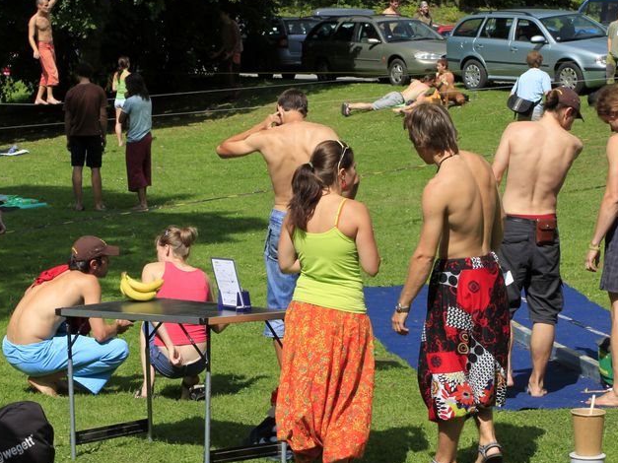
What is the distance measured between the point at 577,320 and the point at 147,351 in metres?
4.30

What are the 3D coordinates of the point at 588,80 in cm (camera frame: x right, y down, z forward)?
(508, -275, 2266)

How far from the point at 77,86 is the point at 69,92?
0.15 metres

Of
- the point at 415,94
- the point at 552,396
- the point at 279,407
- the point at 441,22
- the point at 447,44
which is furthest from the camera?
the point at 441,22

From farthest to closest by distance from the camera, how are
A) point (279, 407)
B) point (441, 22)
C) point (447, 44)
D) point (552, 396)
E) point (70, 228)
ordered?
point (441, 22) > point (447, 44) > point (70, 228) > point (552, 396) > point (279, 407)

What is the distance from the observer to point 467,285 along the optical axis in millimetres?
5998

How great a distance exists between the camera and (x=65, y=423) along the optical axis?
24.3ft

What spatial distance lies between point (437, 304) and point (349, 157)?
2.74 ft

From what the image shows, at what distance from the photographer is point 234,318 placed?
19.7 ft

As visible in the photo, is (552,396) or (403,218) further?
(403,218)

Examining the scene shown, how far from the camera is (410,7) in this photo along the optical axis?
167 feet

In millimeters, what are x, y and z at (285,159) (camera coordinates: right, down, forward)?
(-139, -425, 7265)

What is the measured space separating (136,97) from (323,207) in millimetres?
10037

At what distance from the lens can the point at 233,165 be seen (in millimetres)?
20419

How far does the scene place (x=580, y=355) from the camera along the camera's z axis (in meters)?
8.62

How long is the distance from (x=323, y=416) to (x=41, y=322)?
9.08ft

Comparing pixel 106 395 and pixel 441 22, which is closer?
pixel 106 395

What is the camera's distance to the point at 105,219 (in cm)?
1551

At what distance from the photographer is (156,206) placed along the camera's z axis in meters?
16.6

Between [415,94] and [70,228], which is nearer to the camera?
[70,228]

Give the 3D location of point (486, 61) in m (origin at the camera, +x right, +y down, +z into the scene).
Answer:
(3.48, -3.34, 24.41)

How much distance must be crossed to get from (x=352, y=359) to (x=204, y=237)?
27.5 feet

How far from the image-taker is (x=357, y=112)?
2399cm
